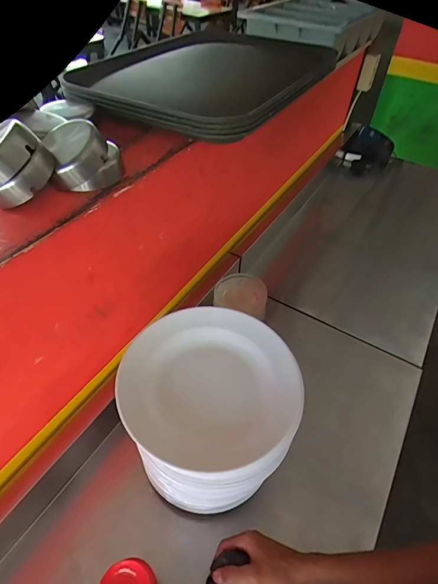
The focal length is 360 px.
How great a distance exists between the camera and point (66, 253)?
1.469 ft

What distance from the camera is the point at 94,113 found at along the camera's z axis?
2.037 feet

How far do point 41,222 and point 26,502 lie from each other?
528 mm

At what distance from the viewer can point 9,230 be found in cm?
42.2

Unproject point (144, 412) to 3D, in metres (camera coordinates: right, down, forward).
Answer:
(-0.087, 0.140, 0.418)

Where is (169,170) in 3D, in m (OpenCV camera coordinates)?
(-0.077, -0.190, 0.562)

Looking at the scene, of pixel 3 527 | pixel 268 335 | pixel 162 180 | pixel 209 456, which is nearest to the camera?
pixel 209 456

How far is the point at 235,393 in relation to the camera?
459 millimetres

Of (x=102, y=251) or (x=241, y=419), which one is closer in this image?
(x=241, y=419)

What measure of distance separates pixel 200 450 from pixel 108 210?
1.064ft

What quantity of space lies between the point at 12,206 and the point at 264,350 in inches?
14.72

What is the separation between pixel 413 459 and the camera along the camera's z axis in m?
1.41

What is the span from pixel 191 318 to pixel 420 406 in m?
1.46

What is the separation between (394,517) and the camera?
1.37m

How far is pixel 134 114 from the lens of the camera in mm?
608

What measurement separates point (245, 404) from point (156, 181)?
1.151 feet

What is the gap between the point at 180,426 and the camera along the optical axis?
16.57 inches

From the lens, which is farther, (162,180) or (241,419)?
(162,180)

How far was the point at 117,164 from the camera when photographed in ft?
1.67

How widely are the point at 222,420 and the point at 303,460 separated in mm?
305

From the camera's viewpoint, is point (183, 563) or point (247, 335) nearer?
point (247, 335)

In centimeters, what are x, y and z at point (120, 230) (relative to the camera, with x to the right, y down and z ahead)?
(-14.2, -8.8, 51.4)

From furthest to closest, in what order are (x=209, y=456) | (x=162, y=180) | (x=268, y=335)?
1. (x=162, y=180)
2. (x=268, y=335)
3. (x=209, y=456)
